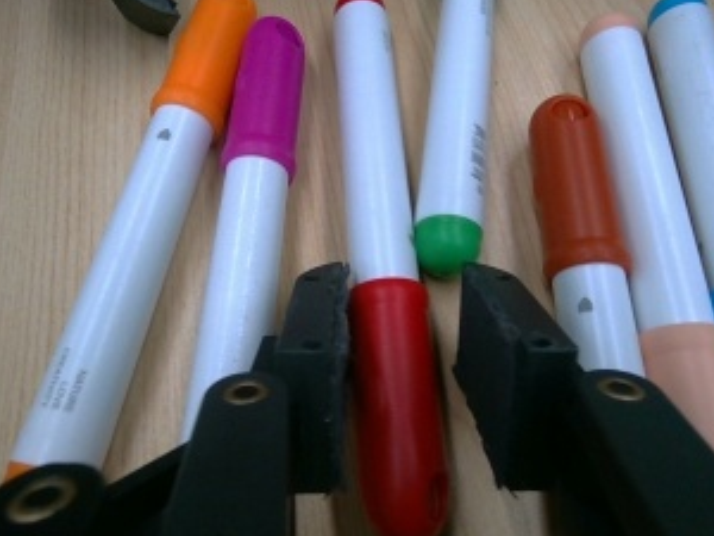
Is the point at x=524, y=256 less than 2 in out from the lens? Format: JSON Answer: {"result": false}
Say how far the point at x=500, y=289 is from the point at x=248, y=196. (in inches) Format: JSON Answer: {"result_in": 2}
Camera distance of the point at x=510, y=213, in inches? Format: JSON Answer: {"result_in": 5}
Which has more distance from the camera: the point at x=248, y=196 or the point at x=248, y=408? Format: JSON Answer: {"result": "point at x=248, y=196"}
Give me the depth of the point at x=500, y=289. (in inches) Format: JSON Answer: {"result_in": 3}
